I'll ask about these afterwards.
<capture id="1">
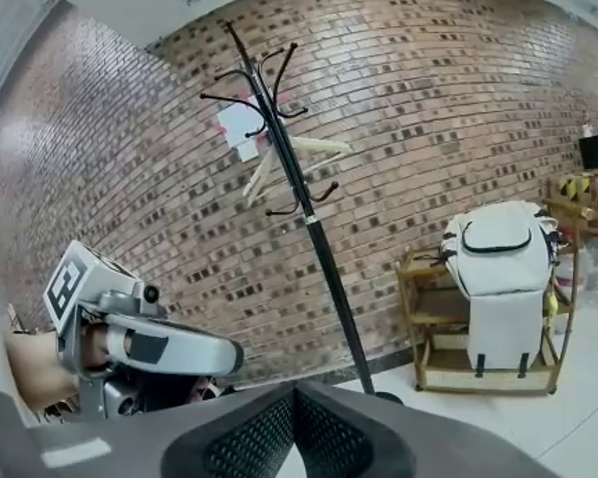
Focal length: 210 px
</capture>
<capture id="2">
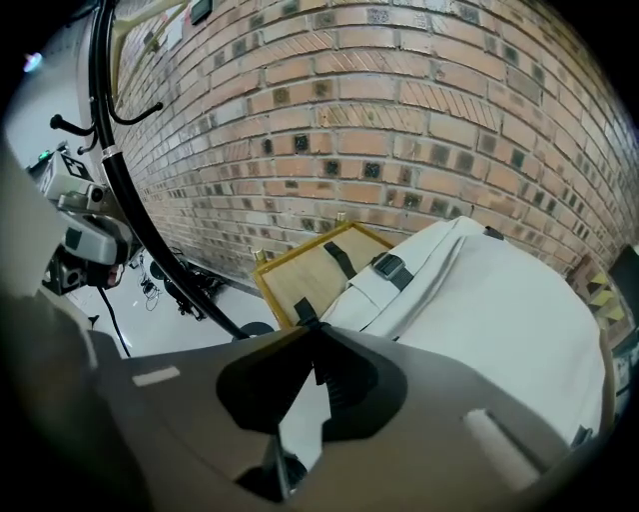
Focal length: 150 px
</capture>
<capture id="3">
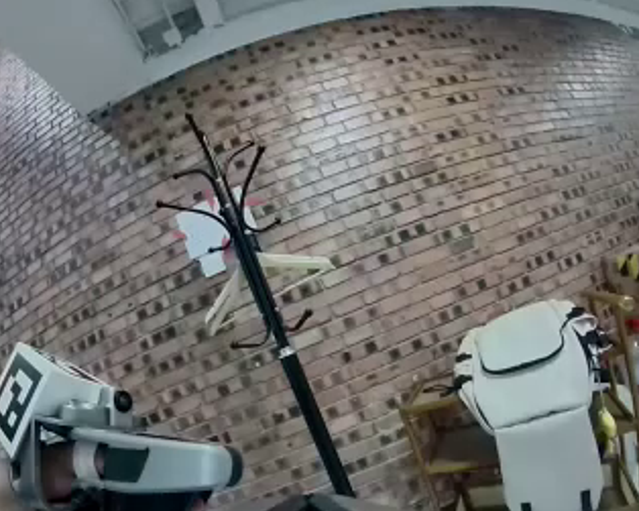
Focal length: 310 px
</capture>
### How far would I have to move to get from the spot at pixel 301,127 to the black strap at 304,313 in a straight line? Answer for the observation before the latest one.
It's about 401 mm.

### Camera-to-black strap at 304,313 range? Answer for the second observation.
Its depth is about 222 mm.

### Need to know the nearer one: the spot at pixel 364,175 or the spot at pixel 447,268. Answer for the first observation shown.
The spot at pixel 447,268 is in front.

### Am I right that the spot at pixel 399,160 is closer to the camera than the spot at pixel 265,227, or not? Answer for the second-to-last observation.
yes

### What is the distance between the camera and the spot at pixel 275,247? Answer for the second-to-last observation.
Approximately 613 mm.

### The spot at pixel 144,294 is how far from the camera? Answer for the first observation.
I'd say 167 mm.

